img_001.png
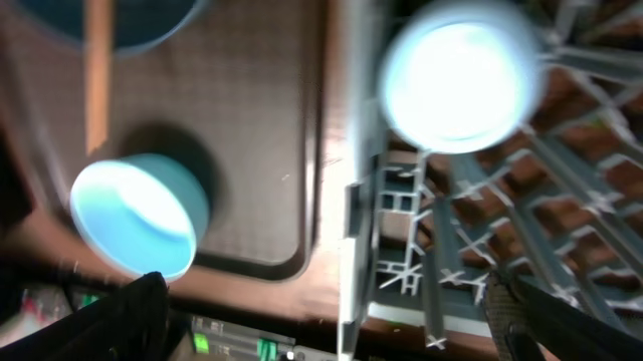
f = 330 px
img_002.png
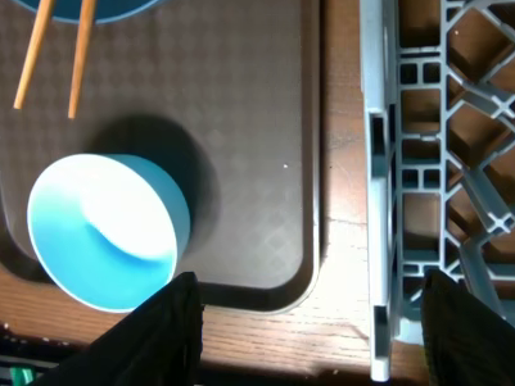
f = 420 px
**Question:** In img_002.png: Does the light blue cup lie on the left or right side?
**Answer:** left

